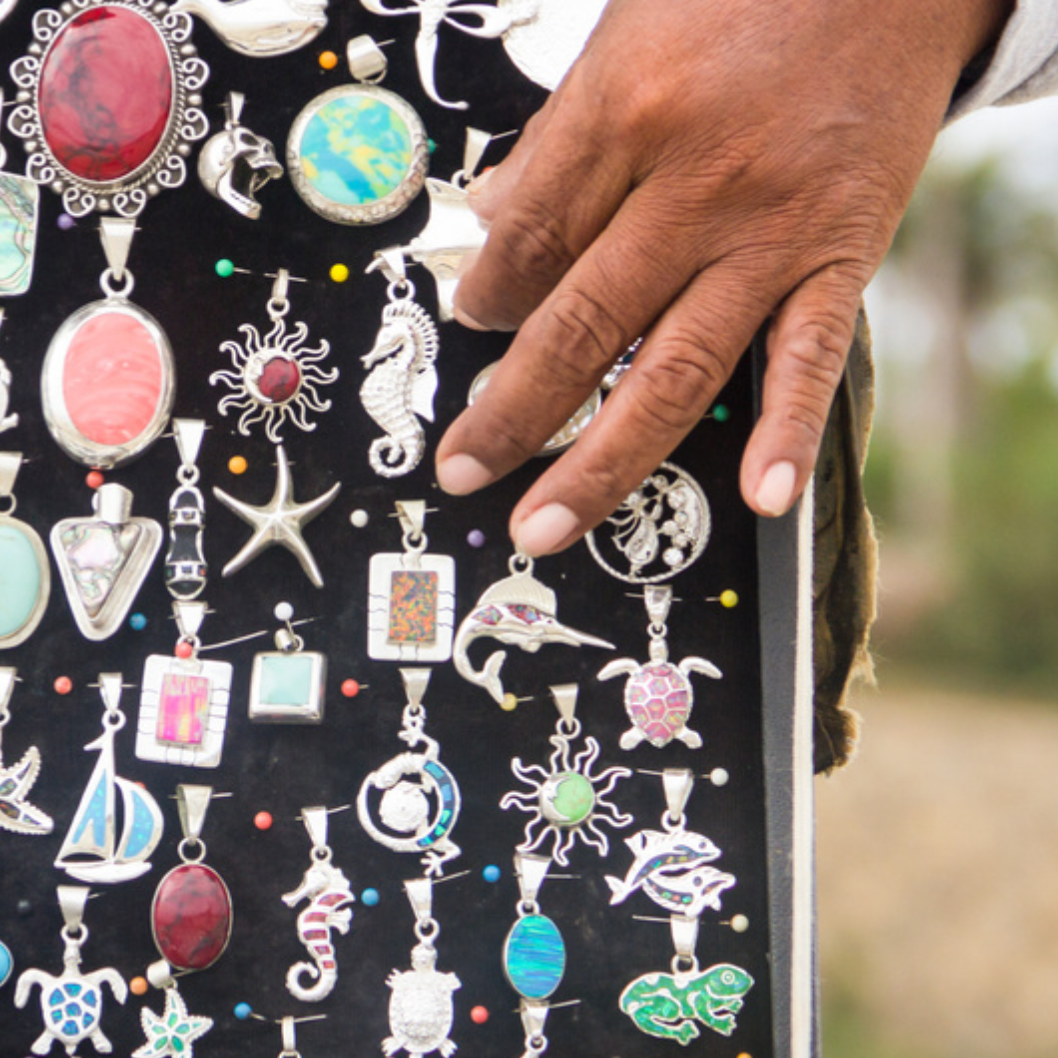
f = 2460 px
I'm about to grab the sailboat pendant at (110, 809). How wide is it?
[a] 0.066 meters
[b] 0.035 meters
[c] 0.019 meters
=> c
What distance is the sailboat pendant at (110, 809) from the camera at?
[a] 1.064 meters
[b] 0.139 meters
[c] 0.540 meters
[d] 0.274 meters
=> c
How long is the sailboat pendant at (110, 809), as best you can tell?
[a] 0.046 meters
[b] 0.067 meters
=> a
